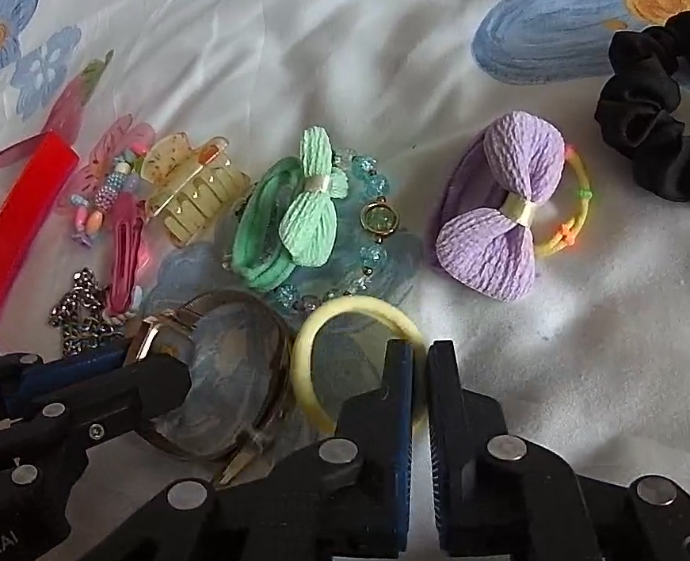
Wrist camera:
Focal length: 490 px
### Measure how far point column 113, row 162 and point column 404, row 429 are from each other. [cm] Round it. Say it as you would aloud.
Twenty-three centimetres.

### Which is the more distant of point column 113, row 162 and point column 404, row 429?
Point column 113, row 162.

### How far into the scene is point column 40, row 157, counting from the camera? [cm] Round it. Say it as you would aloud.
Twenty-five centimetres.

### What is the depth value of point column 269, row 78? [cm] Round it. Say it as you would aloud.
Twenty-two centimetres.

### What's the depth to point column 61, row 317? [cm] Round it. Say it as you would aloud.
Twenty-one centimetres.

### Which is further into the scene, point column 247, row 476 or point column 656, row 341?
Point column 247, row 476.

